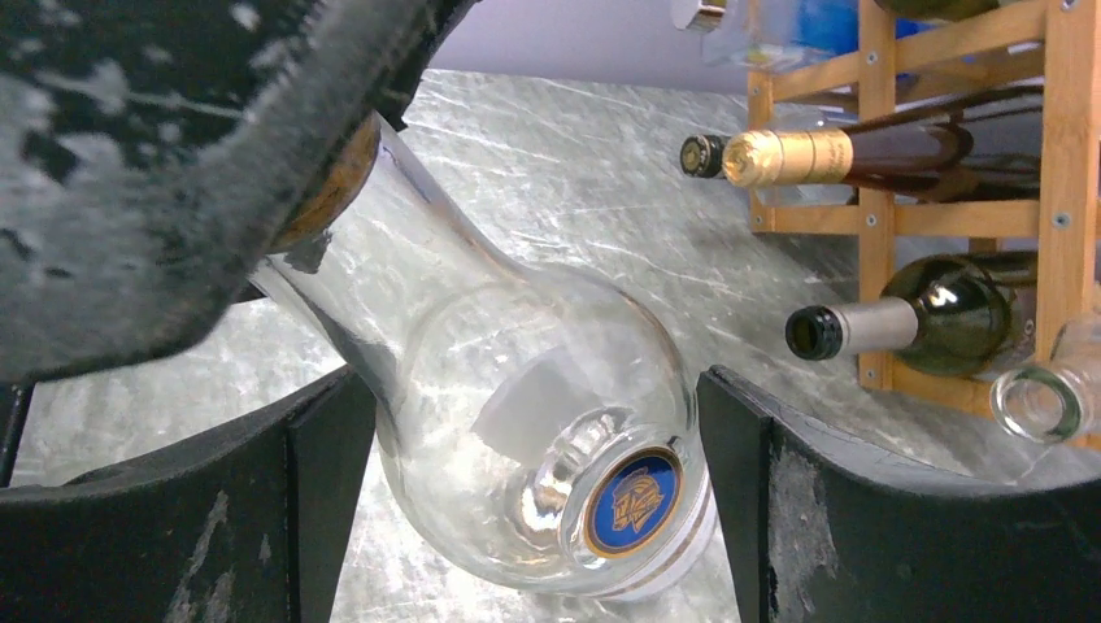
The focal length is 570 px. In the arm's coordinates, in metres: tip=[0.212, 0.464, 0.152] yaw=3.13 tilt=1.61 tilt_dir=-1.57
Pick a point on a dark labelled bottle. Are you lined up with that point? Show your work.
Dark labelled bottle: pixel (949, 318)
Going straight down, the gripper lands at: (462, 558)
Offset right in the picture ≈ 0.240 m
Offset up in the picture ≈ 0.119 m
Picture right, in the arm's axes = (cos(yaw), sin(yaw)) = (cos(3.13), sin(3.13)) = (-1.000, 0.012)
Picture up, in the arm's axes = (-sin(yaw), cos(yaw)) = (-0.012, -1.000)
Move = offset right * picture right + offset up * picture up = 0.240 * (-1.000, 0.012) + 0.119 * (-0.012, -1.000) = (-0.241, -0.116) m
New position = tip + move = (0.212, 0.464) + (-0.241, -0.116) = (-0.029, 0.348) m
Length of the move = sqrt((-0.241)^2 + (-0.116)^2) = 0.267 m
Lined up (within 0.02 m)? 0.267 >= 0.02, so no
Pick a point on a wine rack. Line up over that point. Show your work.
Wine rack: pixel (1034, 39)
Going straight down, the gripper lands at: (462, 558)
Offset right in the picture ≈ 0.238 m
Offset up in the picture ≈ 0.212 m
Picture right, in the arm's axes = (cos(yaw), sin(yaw)) = (cos(3.13), sin(3.13)) = (-1.000, 0.012)
Picture up, in the arm's axes = (-sin(yaw), cos(yaw)) = (-0.012, -1.000)
Move = offset right * picture right + offset up * picture up = 0.238 * (-1.000, 0.012) + 0.212 * (-0.012, -1.000) = (-0.241, -0.209) m
New position = tip + move = (0.212, 0.464) + (-0.241, -0.209) = (-0.029, 0.255) m
Length of the move = sqrt((-0.241)^2 + (-0.209)^2) = 0.319 m
Already lined up (within 0.02 m)? 0.319 >= 0.02, so no
